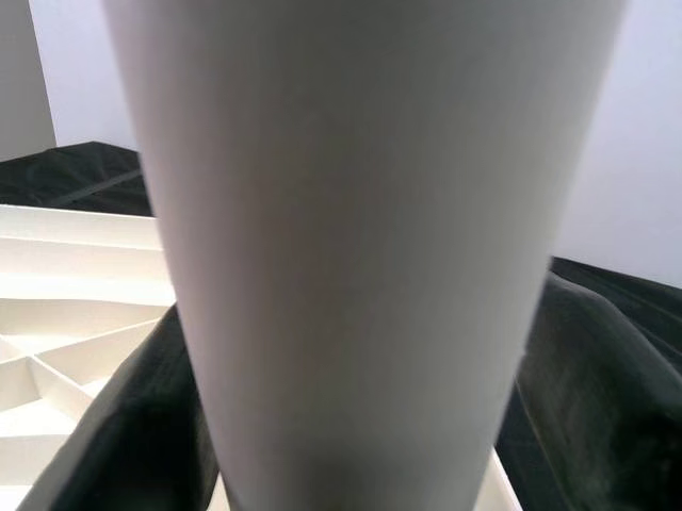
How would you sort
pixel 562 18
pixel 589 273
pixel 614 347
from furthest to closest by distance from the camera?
pixel 589 273 > pixel 614 347 > pixel 562 18

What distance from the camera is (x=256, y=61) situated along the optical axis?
0.041m

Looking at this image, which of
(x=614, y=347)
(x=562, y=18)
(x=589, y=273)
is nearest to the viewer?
(x=562, y=18)

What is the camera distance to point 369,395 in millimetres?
57

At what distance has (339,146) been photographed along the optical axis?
44mm

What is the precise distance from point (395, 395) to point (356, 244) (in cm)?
2.2

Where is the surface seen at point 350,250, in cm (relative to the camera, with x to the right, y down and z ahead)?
(0.1, 0.0, 4.9)

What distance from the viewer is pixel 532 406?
0.076m

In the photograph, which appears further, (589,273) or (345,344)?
(589,273)

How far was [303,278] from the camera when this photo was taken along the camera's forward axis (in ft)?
0.170

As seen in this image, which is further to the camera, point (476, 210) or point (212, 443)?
point (212, 443)

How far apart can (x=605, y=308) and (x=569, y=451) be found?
0.023 meters

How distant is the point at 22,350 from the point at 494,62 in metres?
0.322

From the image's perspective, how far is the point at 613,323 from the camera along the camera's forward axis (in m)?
0.067

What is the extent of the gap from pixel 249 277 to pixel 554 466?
59mm

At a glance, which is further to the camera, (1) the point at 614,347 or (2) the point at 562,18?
(1) the point at 614,347

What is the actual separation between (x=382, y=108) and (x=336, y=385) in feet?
0.116

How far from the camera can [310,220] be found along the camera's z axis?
0.158 ft

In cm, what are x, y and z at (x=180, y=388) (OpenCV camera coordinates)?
(-2.4, 2.0, 6.3)

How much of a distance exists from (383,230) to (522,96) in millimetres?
19

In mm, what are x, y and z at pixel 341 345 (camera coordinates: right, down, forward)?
(0, 12, 55)

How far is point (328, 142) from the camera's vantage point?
1.74 inches

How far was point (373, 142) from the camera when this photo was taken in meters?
0.044
